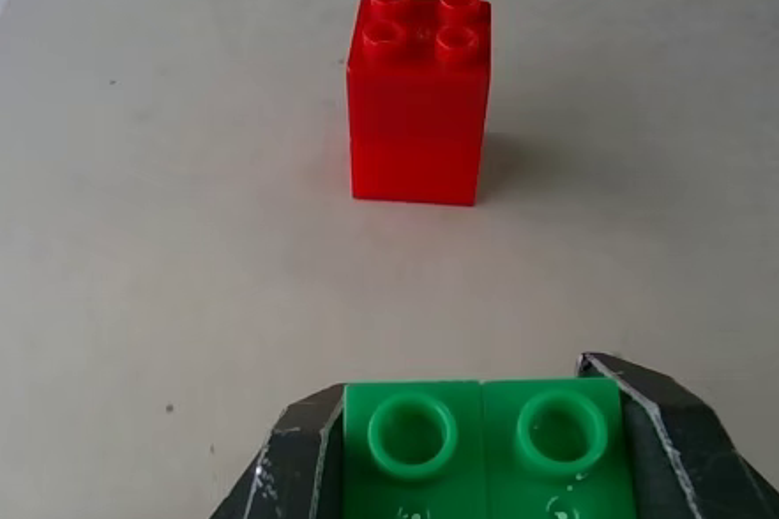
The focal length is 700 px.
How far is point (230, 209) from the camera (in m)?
0.175
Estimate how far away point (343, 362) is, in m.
0.150
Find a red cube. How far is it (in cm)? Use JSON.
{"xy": [419, 57], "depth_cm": 15.1}
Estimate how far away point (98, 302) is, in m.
0.160
